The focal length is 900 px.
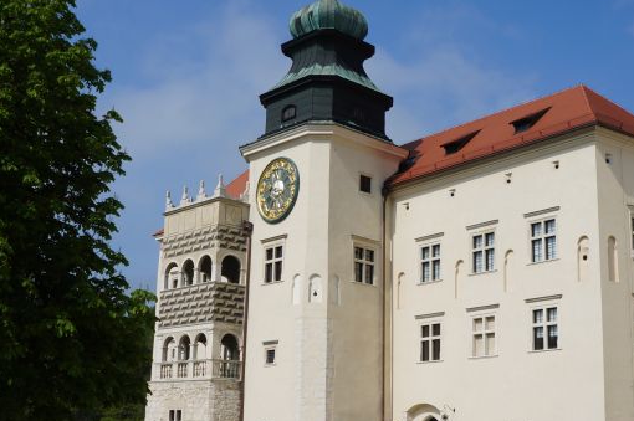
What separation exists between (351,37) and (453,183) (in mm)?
7372

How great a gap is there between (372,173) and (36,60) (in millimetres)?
16907

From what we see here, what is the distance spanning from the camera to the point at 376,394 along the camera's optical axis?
29571mm

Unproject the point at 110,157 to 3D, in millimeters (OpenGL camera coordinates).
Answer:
(-3759, 962, -16926)

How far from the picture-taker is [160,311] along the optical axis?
34.1 metres

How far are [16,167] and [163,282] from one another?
20.2 meters

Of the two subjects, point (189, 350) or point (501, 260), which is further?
point (189, 350)

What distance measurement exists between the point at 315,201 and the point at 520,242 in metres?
7.24

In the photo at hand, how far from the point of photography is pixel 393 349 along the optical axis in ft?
99.0

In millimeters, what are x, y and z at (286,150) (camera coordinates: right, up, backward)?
(-1033, 2062, -31714)

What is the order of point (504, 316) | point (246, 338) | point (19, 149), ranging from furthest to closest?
point (246, 338) > point (504, 316) > point (19, 149)

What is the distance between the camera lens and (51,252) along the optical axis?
15.9 metres

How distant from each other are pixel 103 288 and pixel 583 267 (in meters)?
13.9

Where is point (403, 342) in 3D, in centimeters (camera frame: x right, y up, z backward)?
(289, -441, -2985)

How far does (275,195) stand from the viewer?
31730mm

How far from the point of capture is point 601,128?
24858 millimetres

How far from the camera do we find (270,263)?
31244mm

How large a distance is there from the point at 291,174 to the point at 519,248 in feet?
28.3

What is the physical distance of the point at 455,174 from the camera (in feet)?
95.8

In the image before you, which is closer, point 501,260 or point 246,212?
point 501,260

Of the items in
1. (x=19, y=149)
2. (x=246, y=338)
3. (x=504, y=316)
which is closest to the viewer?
(x=19, y=149)

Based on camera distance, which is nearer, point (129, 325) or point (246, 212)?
point (129, 325)

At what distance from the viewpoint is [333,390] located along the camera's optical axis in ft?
93.4
